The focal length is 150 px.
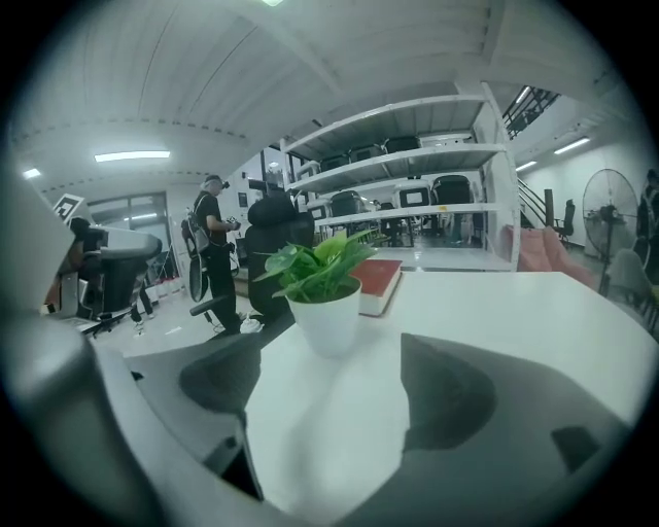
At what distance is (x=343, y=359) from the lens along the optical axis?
0.196 metres

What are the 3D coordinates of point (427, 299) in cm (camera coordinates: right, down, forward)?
(22.5, 8.7, 30.9)

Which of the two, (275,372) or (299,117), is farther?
(299,117)

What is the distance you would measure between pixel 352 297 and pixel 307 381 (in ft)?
0.404

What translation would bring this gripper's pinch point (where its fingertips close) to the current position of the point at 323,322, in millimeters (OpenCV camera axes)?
(2, 20, 69)

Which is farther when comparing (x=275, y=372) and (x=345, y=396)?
(x=275, y=372)

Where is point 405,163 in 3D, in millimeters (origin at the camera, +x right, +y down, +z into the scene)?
(630, -800, 1065)

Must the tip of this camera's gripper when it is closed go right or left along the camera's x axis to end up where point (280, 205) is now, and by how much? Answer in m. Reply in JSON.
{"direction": "left", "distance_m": 0.231}

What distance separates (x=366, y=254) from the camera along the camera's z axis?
0.671 feet

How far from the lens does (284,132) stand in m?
2.075

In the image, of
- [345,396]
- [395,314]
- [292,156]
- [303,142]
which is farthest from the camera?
[292,156]

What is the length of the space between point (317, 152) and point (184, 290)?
3.684m

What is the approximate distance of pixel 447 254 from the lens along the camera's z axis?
3.891ft

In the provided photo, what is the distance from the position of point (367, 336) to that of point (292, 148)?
5.702 feet

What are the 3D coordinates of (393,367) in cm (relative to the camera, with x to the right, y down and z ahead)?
(8.4, 13.8, 16.7)

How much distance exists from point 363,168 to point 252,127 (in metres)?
2.237

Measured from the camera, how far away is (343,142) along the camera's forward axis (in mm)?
1387

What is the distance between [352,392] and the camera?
14.4cm

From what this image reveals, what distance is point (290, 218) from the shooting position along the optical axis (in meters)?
0.742

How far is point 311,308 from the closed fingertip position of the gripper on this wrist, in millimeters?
64

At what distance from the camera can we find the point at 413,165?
1.110m

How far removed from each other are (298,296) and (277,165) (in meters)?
6.890

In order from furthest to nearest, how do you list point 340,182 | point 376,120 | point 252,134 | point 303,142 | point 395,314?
point 252,134 → point 340,182 → point 303,142 → point 376,120 → point 395,314

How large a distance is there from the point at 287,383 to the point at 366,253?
0.200 meters

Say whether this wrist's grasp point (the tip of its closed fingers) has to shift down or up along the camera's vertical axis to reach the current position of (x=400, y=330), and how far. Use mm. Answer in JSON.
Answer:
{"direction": "down", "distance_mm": 65}

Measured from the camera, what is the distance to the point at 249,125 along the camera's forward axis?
6.045 ft

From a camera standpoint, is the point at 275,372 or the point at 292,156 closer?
the point at 275,372
